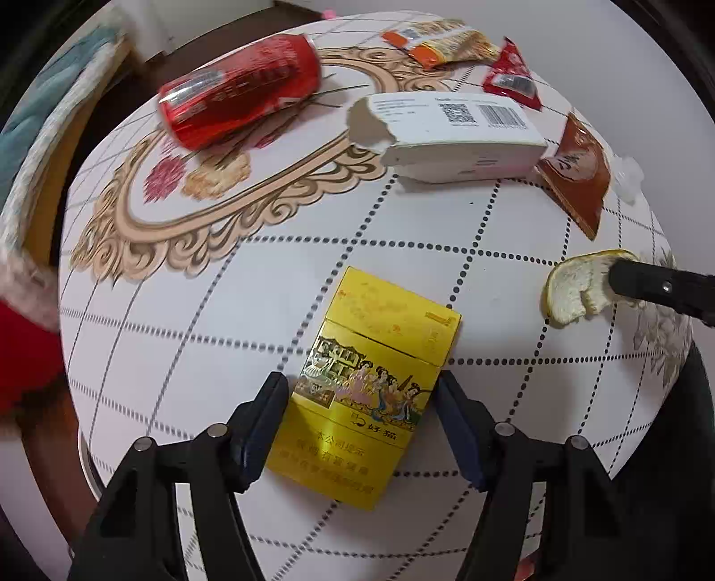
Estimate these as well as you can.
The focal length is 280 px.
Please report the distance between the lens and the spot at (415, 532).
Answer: 10 centimeters.
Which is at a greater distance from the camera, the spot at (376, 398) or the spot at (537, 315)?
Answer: The spot at (537, 315).
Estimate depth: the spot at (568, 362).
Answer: 12 centimeters.
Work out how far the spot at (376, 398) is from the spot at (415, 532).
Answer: 9 centimeters.
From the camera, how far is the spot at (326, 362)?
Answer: 11 centimeters.
